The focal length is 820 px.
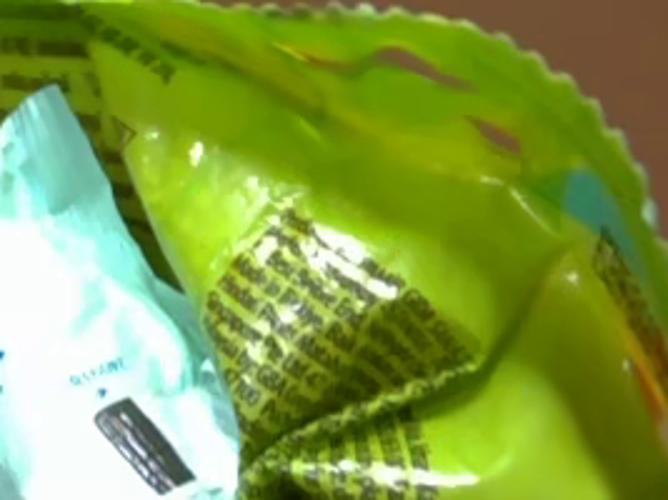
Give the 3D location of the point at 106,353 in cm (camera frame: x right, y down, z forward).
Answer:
(-2.8, 1.3, 9.5)

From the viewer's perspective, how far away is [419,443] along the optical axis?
0.10 meters

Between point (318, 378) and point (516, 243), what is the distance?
2.9cm

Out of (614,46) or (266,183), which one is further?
(614,46)

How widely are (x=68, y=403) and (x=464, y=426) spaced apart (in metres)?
0.05

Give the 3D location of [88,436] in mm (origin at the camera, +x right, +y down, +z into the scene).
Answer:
(-28, 21, 88)

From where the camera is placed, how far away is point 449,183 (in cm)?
10.6

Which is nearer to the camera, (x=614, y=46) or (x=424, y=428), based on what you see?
(x=424, y=428)

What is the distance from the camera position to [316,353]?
95 mm

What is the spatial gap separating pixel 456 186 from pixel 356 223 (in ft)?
0.04

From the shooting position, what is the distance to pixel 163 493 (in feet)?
0.28

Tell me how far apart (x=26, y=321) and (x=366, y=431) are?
4.3 cm

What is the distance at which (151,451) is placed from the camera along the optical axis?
8.8 centimetres

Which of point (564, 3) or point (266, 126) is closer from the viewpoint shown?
point (266, 126)

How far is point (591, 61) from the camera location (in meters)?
0.46

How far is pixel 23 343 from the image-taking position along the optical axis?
3.67 inches

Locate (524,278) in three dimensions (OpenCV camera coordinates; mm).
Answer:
(22, 4, 103)

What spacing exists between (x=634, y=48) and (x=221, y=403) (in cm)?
40.8

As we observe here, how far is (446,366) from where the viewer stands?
0.326 feet

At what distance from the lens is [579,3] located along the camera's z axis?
449 mm
